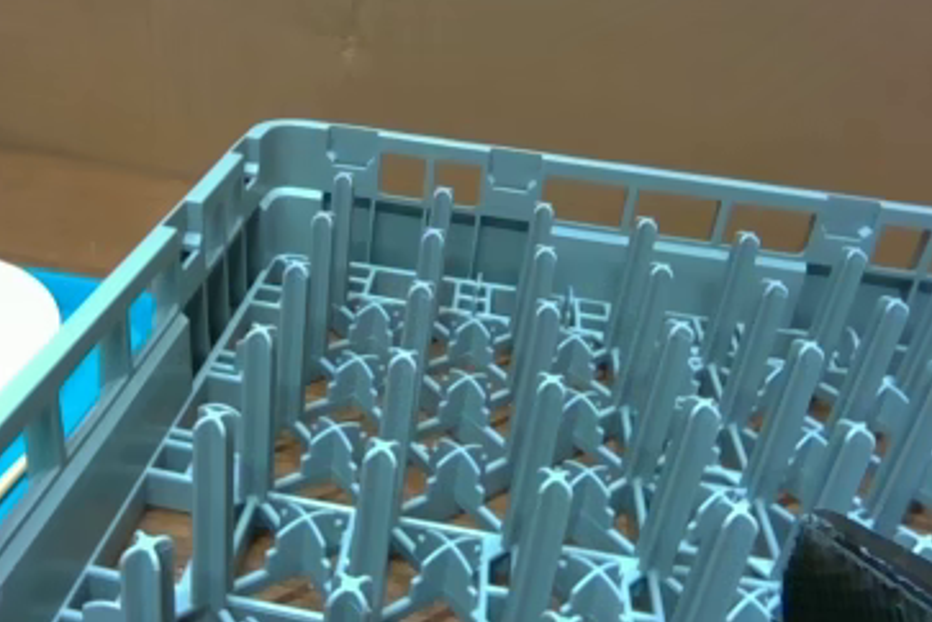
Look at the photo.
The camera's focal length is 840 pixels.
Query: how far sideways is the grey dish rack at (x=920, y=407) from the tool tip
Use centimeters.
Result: Right: 20.7 cm.
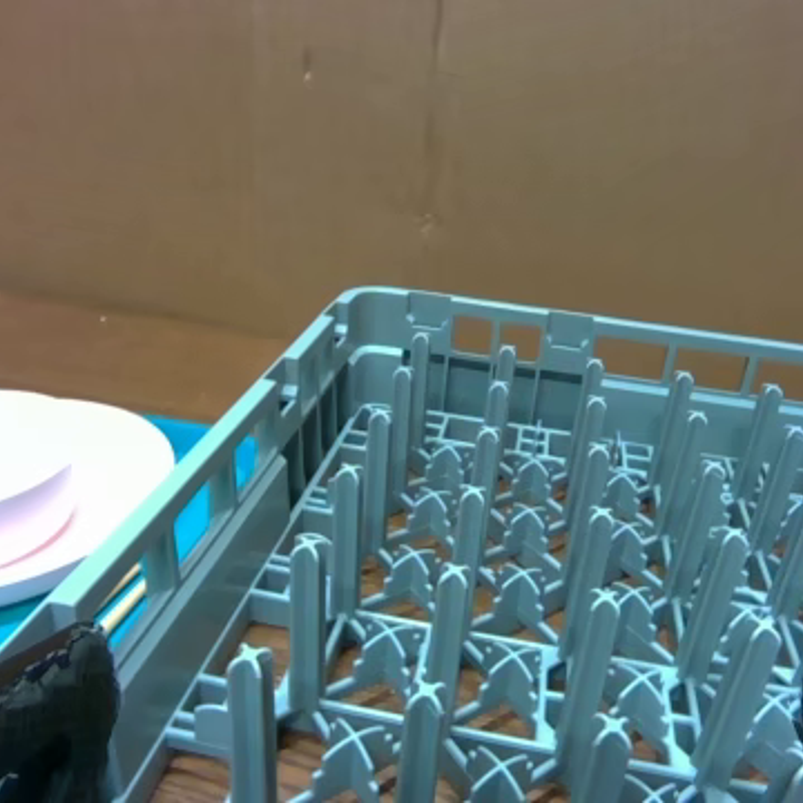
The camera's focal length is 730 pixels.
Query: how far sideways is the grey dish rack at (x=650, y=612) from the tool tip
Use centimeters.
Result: Right: 8.8 cm.
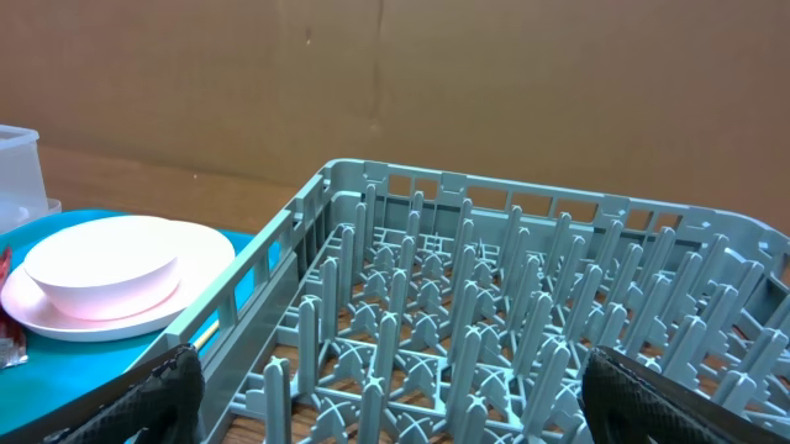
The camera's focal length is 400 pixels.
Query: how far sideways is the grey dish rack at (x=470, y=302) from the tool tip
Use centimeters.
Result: Right: 5.6 cm.
